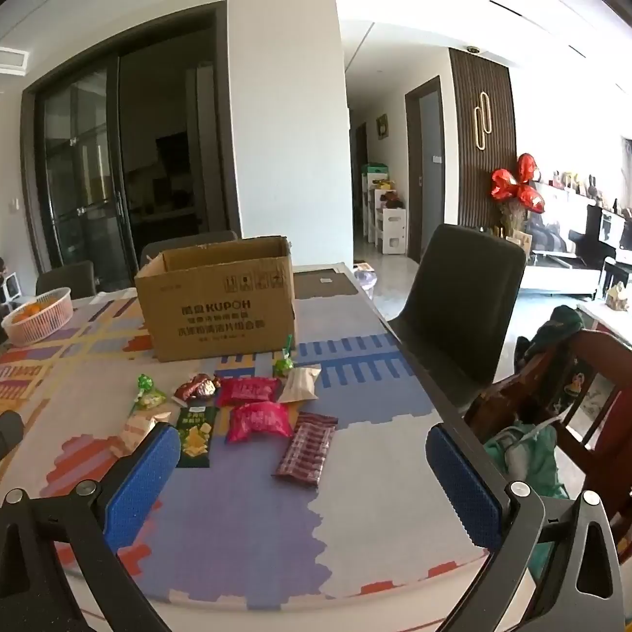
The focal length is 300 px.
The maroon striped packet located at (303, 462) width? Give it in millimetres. 39
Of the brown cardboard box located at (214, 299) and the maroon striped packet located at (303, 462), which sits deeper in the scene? brown cardboard box
